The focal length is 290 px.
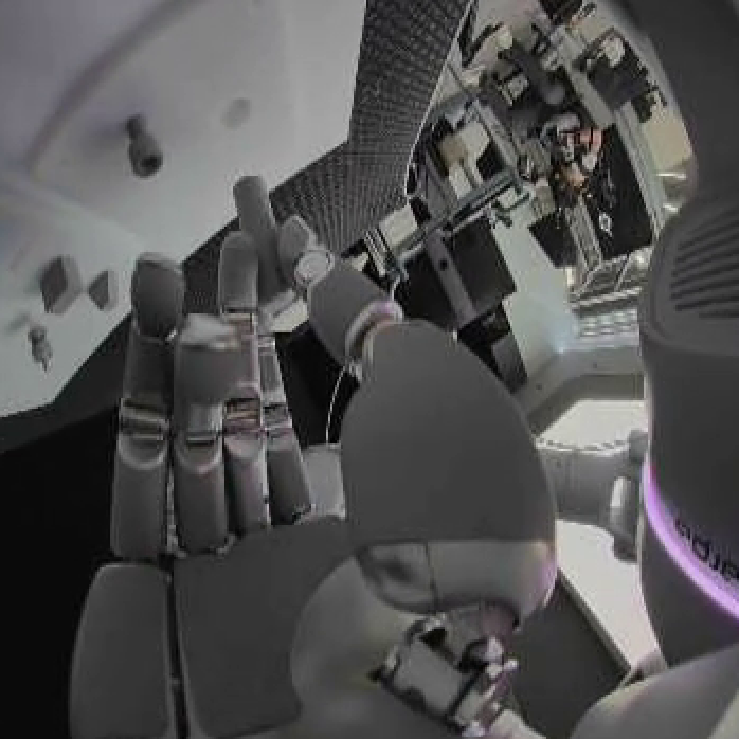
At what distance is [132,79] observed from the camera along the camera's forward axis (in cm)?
5.4

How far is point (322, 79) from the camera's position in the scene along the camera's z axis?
0.437 ft

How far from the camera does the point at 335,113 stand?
0.567 ft

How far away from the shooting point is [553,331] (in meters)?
3.39

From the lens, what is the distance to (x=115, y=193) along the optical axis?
8.9 centimetres

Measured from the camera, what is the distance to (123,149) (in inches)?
2.92

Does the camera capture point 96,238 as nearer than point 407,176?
Yes

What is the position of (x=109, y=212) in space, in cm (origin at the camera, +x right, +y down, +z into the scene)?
(-13.1, -6.5, 9.4)

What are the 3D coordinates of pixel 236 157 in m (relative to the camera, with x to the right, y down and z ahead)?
(-0.079, -0.106, 0.141)

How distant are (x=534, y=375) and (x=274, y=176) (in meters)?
4.13

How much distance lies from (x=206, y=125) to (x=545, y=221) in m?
3.18

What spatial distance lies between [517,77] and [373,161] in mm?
2433

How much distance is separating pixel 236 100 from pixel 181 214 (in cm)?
7.8

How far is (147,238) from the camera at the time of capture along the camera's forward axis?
0.446ft

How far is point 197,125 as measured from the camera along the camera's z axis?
0.323ft

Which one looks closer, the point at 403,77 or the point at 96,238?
the point at 96,238

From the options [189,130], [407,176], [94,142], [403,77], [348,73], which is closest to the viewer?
[94,142]

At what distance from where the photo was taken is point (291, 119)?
14.7 centimetres

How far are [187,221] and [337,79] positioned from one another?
129 mm

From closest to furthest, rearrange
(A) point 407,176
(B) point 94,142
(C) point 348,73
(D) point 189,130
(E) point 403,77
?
(B) point 94,142
(D) point 189,130
(C) point 348,73
(E) point 403,77
(A) point 407,176

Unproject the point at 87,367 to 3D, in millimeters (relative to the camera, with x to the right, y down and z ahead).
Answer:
(-294, 2, 198)

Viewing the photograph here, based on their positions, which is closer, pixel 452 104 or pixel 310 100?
pixel 310 100

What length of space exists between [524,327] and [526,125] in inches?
84.47
